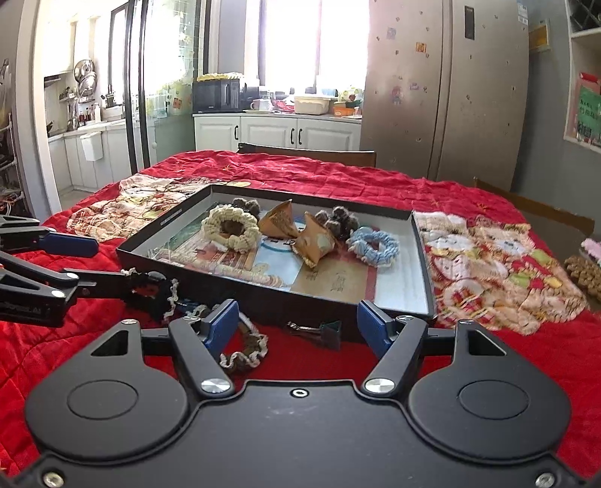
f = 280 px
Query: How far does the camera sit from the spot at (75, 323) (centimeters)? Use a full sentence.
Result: The spot at (75, 323) is at a depth of 20.6 centimeters.
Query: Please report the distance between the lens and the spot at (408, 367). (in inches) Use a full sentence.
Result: The estimated depth of the spot at (408, 367) from the camera is 2.5 inches.
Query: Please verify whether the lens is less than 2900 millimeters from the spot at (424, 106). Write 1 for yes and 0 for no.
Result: 1
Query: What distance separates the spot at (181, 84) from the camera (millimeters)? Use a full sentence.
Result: The depth of the spot at (181, 84) is 1971 millimeters.
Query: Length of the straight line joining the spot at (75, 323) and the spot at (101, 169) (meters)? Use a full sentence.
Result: Between the spot at (75, 323) and the spot at (101, 169), the distance is 3.045 meters.
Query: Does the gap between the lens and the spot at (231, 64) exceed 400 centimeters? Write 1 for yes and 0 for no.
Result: 0
